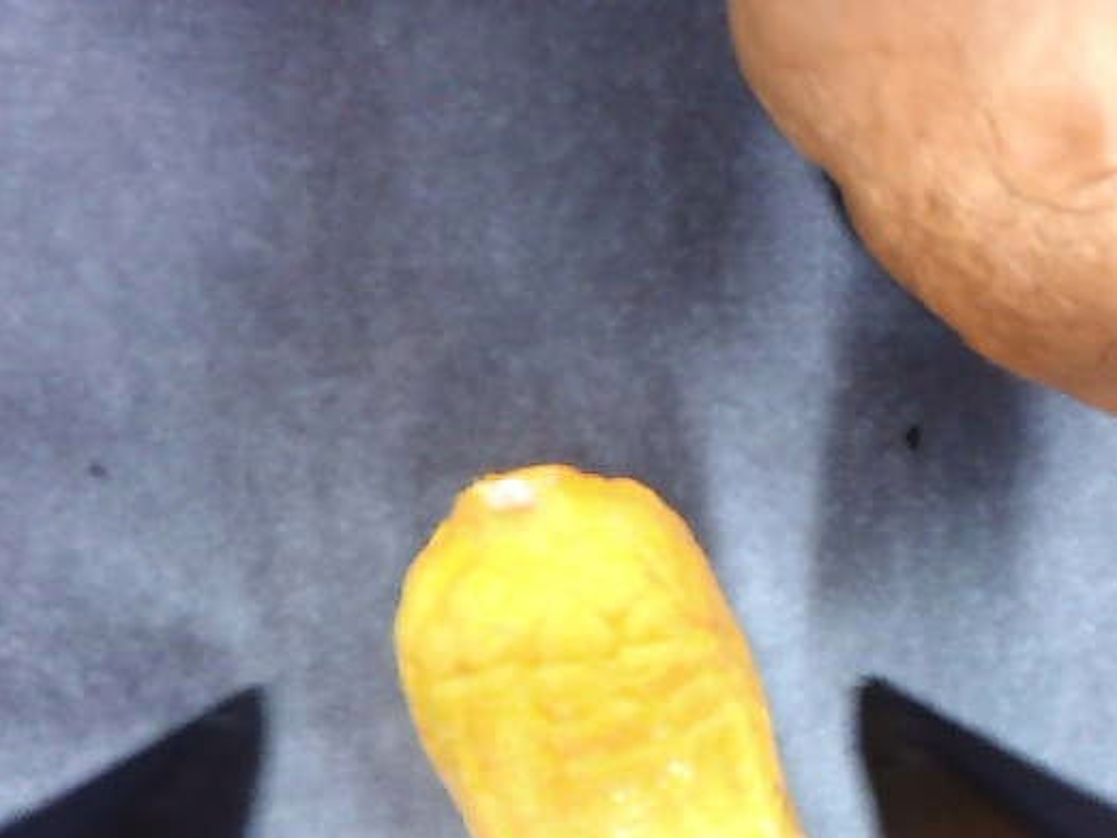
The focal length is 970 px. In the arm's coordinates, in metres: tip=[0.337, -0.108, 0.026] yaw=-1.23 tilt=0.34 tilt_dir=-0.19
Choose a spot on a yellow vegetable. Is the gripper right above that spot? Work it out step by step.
Yellow vegetable: at (612, 753)
Spot straight below the gripper: (562, 712)
Gap right in the image ~ 0.001 m
Gap up in the image ~ 0.003 m
Image right, in the arm's axes = (cos(yaw), sin(yaw)) = (cos(-1.23), sin(-1.23)) = (0.334, -0.942)
Image up, in the arm's axes = (-sin(yaw), cos(yaw)) = (0.942, 0.334)
Move = gap right * image right + gap up * image up = 0.001 * (0.334, -0.942) + 0.003 * (0.942, 0.334) = (0.003, 0.000) m
Target = tip + move = (0.337, -0.108) + (0.003, 0.000) = (0.340, -0.108) m
Length of the move = sqrt(0.003**2 + 0.000**2) = 0.003 m
Lined up (within 0.02 m)? 0.003 < 0.02, so yes
